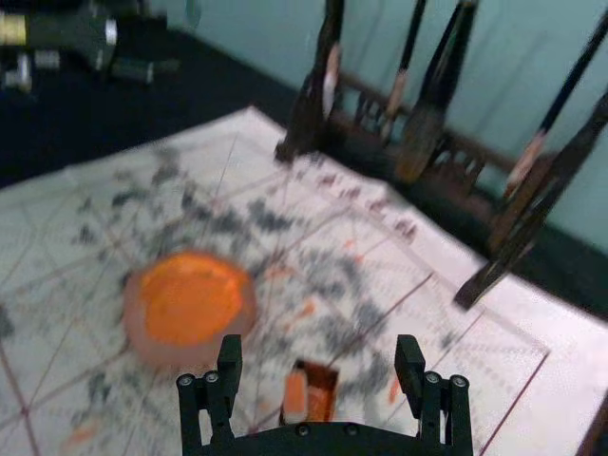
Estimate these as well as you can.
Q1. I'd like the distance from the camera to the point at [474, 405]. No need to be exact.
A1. 0.25m

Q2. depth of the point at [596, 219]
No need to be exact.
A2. 0.36m

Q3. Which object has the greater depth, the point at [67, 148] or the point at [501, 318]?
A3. the point at [67, 148]

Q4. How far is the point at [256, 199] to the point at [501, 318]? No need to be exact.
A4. 0.25m

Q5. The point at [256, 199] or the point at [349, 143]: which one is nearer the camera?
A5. the point at [256, 199]

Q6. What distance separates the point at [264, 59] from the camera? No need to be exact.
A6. 0.63m

